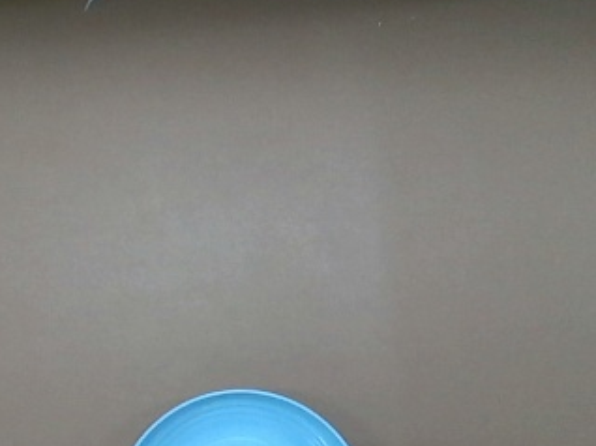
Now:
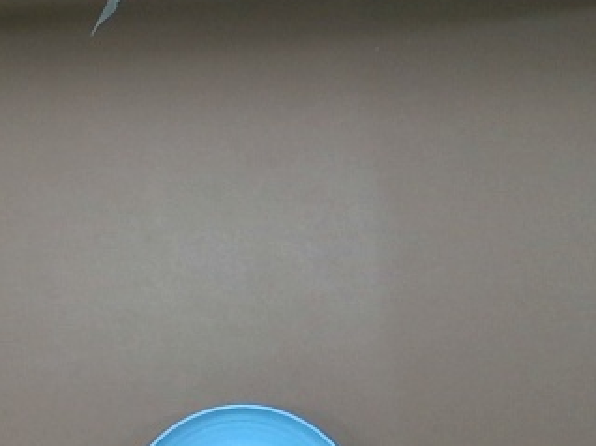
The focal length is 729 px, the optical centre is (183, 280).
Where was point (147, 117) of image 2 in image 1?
[142, 94]
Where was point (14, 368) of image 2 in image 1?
[6, 352]
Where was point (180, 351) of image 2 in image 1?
[177, 335]
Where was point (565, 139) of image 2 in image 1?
[572, 117]
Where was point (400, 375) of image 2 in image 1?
[401, 360]
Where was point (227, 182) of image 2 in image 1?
[225, 162]
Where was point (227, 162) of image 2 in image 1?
[225, 140]
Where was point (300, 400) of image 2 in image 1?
[300, 384]
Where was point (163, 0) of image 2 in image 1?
out of view
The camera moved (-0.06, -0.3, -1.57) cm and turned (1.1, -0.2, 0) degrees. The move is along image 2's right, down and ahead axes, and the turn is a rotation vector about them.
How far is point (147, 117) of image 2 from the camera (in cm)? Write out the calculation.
Match in image 1: (142, 94)
Lens distortion: small
With the camera's turn undone = (142, 94) rotated by (-1.1, 0.2, 0) degrees = (145, 109)
Disparity in y = 109 - 117 = -8 px, too small to triangulate
Depth by eye ≈ 62.7 cm
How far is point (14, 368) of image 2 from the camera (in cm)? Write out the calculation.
Match in image 1: (6, 352)
Lens distortion: small
With the camera's turn undone = (6, 352) rotated by (-1.1, 0.2, 0) degrees = (8, 366)
Disparity in x = 8 - 14 = -6 px, too small to triangulate
Depth by eye ≈ 60.7 cm
